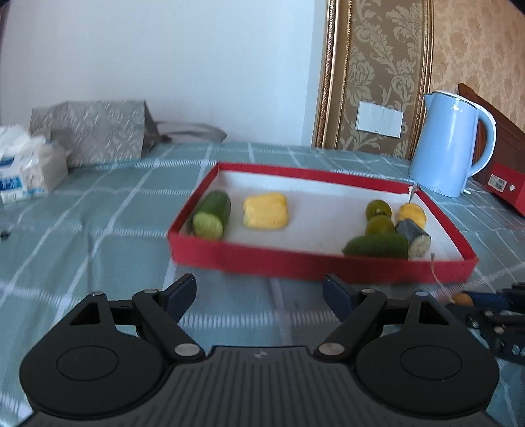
<question>Were this image turned on its side counterclockwise, would the blue kettle at <442, 165> be shown above or below the yellow fruit chunk at <265, 211>?</question>
<answer>above</answer>
<question>To make the centring error on the grey paper bag at <95, 132> worse, should the camera be rotated left or right?</question>
<answer>right</answer>
<question>Suppose the yellow fruit chunk at <265, 211> and the blue kettle at <442, 165> traded spots. Would the yellow fruit chunk at <265, 211> then be nearer the camera than the blue kettle at <442, 165>?</question>
<answer>no</answer>
<question>Compared with the spot now at the image centre, does the blue kettle at <442, 165> slip out of the picture earlier or later when the camera turns right?</question>
<answer>later</answer>
<question>Suppose the grey paper bag at <95, 132> gets flicked horizontally so it leaves the picture as soon as possible. Does it go left or right?</question>
<answer>left</answer>
<question>If this photo were cropped to just its right half, would most of the green checked cloth at <97, 233> survive the crop?</question>
<answer>no</answer>
